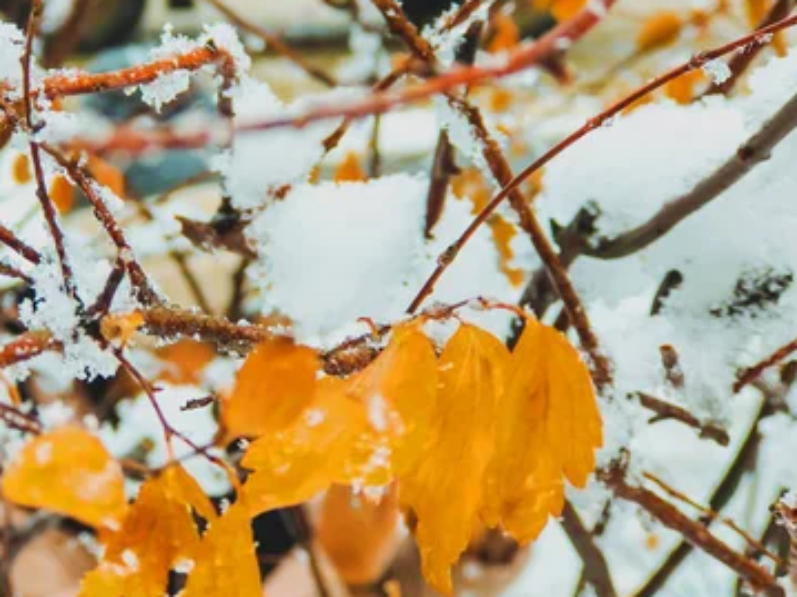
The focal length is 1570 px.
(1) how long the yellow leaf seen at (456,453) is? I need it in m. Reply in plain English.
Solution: My estimate is 0.045 meters.
